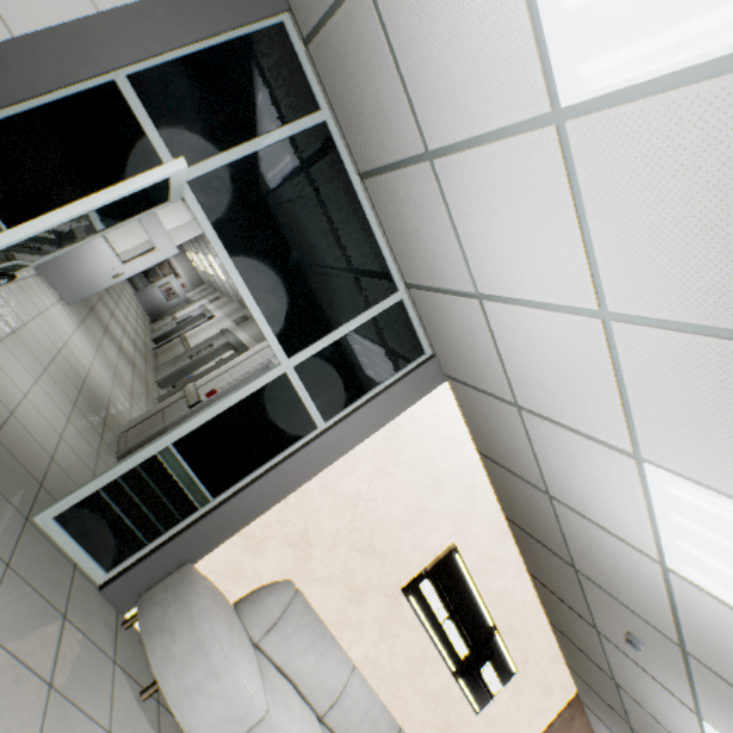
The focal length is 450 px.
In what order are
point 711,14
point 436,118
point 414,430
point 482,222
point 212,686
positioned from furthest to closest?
point 414,430 → point 212,686 → point 482,222 → point 436,118 → point 711,14

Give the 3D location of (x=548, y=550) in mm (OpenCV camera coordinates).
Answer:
(1883, 1871, 4702)

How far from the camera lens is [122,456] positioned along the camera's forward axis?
5.60m

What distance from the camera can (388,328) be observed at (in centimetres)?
412

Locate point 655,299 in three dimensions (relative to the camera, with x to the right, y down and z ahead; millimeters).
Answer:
(1299, -308, 1966)

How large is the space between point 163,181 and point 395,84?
1464 mm

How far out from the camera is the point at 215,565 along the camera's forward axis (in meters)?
3.86

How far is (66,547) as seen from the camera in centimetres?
337

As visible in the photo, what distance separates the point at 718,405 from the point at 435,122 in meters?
2.04

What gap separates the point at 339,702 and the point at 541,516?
8.50 ft

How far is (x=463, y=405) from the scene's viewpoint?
4.45 meters

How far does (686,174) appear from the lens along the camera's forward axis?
5.12 feet

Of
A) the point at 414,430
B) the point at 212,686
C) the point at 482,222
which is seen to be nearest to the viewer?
the point at 482,222

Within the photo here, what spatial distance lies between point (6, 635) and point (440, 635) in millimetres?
4199

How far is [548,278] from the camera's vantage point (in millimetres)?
2446

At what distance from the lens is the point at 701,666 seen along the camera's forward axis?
346cm

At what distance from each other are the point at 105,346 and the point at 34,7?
7178 millimetres

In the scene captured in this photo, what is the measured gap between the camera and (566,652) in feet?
20.3

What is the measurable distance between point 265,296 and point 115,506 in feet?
6.31

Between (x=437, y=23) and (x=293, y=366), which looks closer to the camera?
(x=437, y=23)

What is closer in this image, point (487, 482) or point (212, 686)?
point (212, 686)

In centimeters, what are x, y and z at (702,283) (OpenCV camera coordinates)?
(135, -34, 175)
